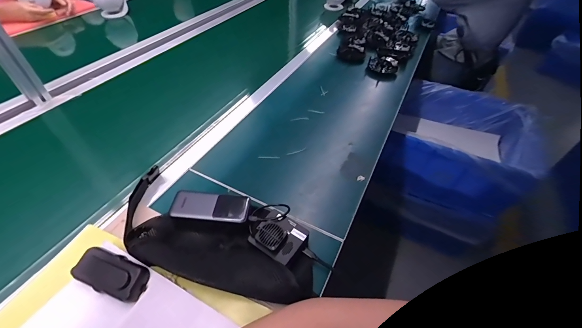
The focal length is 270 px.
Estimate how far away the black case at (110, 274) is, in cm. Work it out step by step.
Opposite edges: (77, 262), (146, 288)
Actual size ≈ 11.0 cm
Size in the image = √((146 - 77)² + (288 - 262)²) = 74 px
Depth = focal length × actual size / size in the image = 270 × 11.0 / 74 = 40.1 cm
